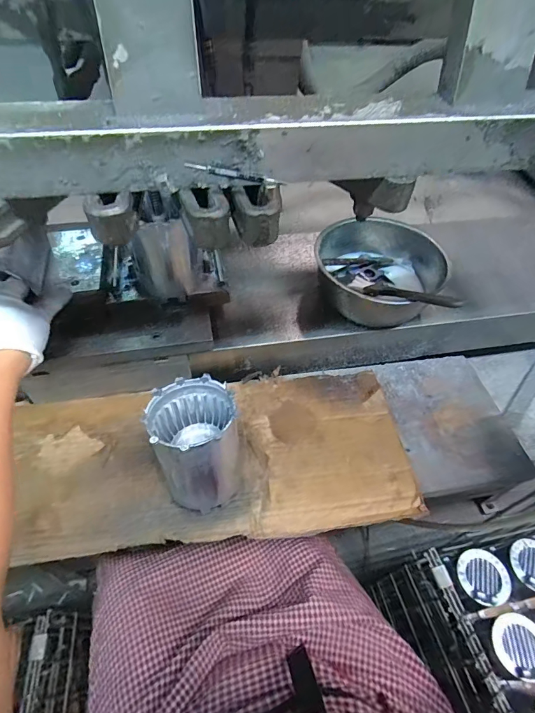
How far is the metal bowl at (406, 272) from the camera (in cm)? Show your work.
Opposite edges: (317, 271), (451, 271)
Physical span ≈ 20.2 cm
Span in the image = 451 − 317 = 134 px
Focal length ≈ 390 px
Distance from the camera = focal length × physical span / span in the image = 390 × 20.2 / 134 = 58.8 cm
